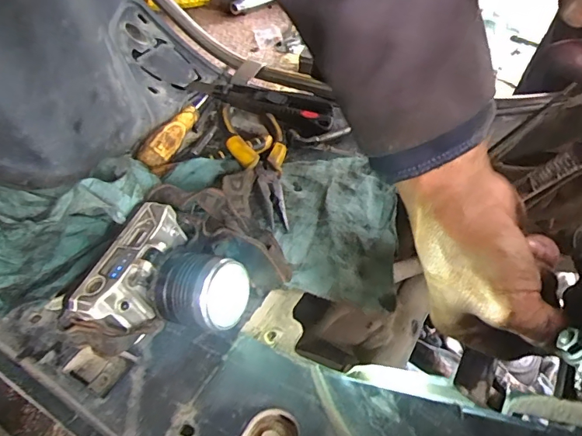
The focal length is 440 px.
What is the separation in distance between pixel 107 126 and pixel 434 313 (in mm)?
338

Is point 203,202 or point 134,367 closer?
point 134,367

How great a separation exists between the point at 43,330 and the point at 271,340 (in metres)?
0.157

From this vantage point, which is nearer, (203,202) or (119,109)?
(203,202)

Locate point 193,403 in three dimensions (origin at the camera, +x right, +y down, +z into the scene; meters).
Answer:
(-0.054, 0.103, 0.241)

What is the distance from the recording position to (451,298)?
23.8cm

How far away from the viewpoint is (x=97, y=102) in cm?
40.5

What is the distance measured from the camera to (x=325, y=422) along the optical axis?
0.217 m

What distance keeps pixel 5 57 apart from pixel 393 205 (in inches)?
12.99

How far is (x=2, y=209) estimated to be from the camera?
28.7cm

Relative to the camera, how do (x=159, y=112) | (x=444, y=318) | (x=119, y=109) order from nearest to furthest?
(x=444, y=318) → (x=119, y=109) → (x=159, y=112)

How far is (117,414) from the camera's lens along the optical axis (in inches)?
9.62

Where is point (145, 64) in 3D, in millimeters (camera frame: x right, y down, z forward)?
(-168, -177, 504)

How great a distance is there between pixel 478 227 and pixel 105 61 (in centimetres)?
36.6

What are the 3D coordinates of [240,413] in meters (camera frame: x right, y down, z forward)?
(-0.027, 0.104, 0.232)

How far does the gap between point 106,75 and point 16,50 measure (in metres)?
0.080

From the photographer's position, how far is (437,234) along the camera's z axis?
0.234 m

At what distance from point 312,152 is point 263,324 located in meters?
0.192

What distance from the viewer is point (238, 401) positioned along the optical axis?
23.7 centimetres

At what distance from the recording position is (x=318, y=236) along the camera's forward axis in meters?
0.332

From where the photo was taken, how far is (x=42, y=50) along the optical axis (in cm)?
36.0

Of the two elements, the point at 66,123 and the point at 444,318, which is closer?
the point at 444,318

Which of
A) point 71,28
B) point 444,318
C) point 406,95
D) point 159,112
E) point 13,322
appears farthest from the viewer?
point 159,112
